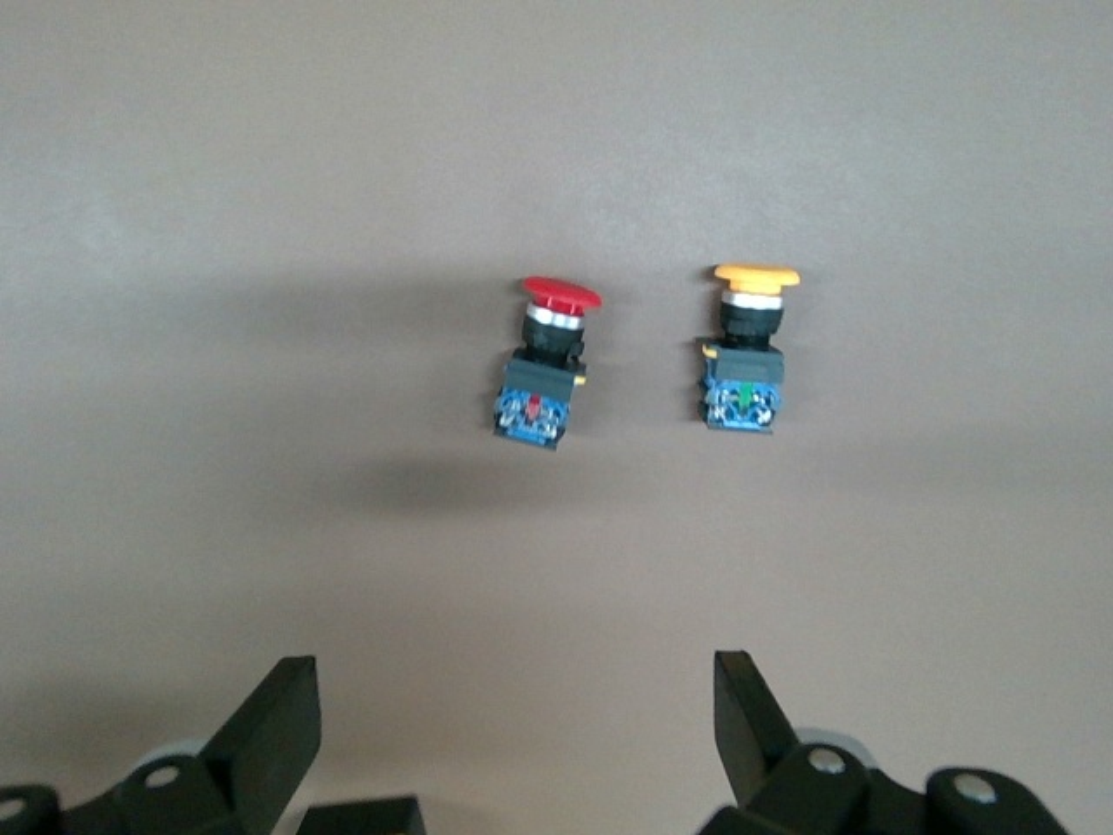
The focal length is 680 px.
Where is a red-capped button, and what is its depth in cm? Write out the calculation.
Position in the image: (562, 296)
Edges: (526, 288), (598, 306)
Span in pixels = √((598 − 526)² + (306 − 288)²) = 74 px
True span ≈ 3.4 cm
Depth = focal length × true span ÷ span in pixels = 680 × 3.4 ÷ 74 = 31.2 cm
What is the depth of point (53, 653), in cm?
39.2
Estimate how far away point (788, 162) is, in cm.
32.0
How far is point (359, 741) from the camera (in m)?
0.403
